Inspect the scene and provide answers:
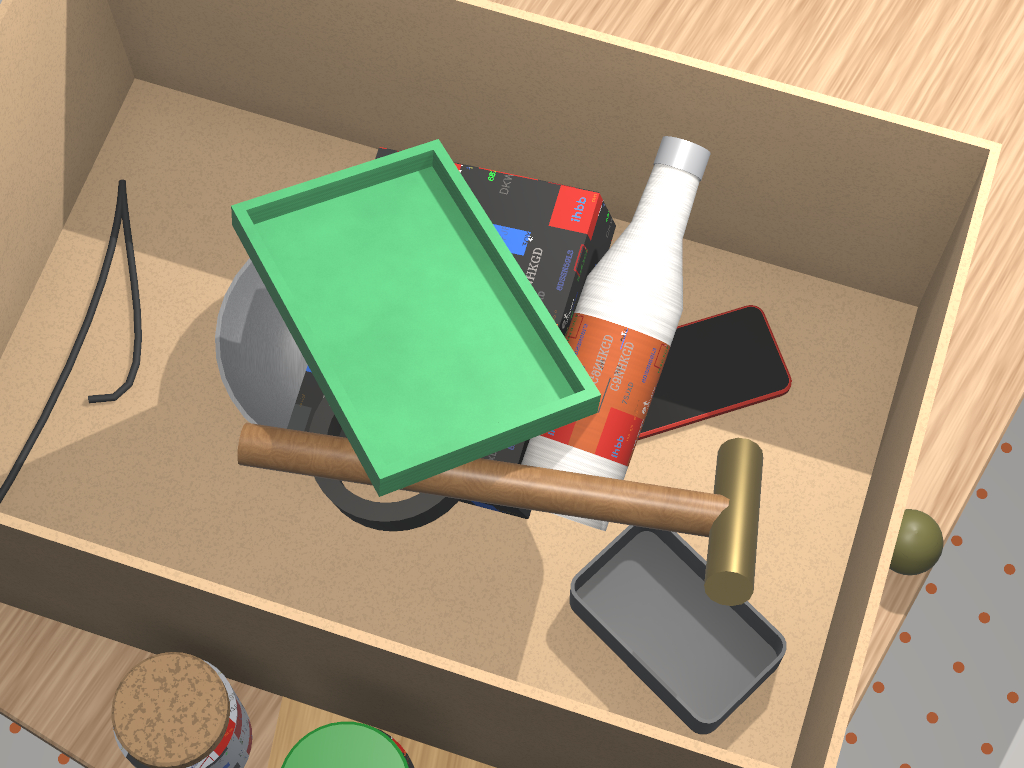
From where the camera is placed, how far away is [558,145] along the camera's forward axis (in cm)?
125.6

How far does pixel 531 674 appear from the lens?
1196mm

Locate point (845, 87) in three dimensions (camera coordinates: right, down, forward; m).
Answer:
(0.244, -0.217, 1.368)

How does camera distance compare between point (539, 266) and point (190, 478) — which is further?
point (190, 478)

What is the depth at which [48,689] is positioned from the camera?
1.197 metres

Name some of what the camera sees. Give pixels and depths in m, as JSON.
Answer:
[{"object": "tray", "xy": [675, 626], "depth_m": 1.205}, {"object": "hammer", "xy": [566, 495], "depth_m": 1.054}]

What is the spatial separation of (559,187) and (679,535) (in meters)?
0.237

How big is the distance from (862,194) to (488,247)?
0.814 ft

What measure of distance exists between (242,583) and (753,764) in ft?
1.328

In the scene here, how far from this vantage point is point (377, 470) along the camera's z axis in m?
1.015

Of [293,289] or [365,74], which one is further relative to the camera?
[365,74]

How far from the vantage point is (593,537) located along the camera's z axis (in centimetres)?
123.2

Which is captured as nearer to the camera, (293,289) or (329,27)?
(293,289)

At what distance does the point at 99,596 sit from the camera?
1098mm

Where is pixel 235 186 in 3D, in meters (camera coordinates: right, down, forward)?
(-0.198, -0.141, 1.335)

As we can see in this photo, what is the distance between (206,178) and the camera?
133.8 centimetres

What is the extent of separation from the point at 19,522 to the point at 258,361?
0.284m

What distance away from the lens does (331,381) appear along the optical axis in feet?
3.431
